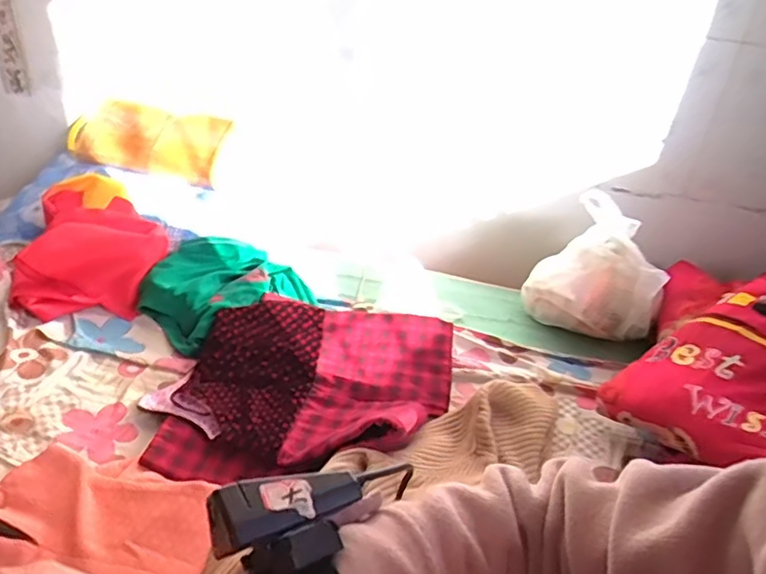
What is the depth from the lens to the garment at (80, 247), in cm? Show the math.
Edge pixels: (20, 251), (170, 251)
Physical size across the line of sight ≈ 26.9 cm
Apparent size = 170 − 20 = 150 px
Focal length ≈ 600 px
Distance = focal length × physical size ÷ apparent size = 600 × 26.9 ÷ 150 = 107.6 cm
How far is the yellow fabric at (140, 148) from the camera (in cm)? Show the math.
Edge pixels: (72, 123), (217, 156)
Physical size across the line of sight ≈ 30.8 cm
Apparent size = √((217 − 72)² + (156 − 123)²) = 149 px
Distance = focal length × physical size ÷ apparent size = 600 × 30.8 ÷ 149 = 124.0 cm
